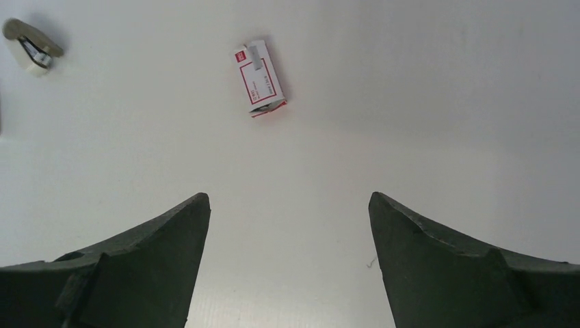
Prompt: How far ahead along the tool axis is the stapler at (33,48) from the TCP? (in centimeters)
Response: Approx. 23.5 centimeters.

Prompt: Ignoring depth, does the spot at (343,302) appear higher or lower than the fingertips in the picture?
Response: Lower.

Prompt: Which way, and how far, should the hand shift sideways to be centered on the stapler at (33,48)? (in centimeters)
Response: Left 29.4 centimeters.

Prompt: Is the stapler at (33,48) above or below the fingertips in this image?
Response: Above.

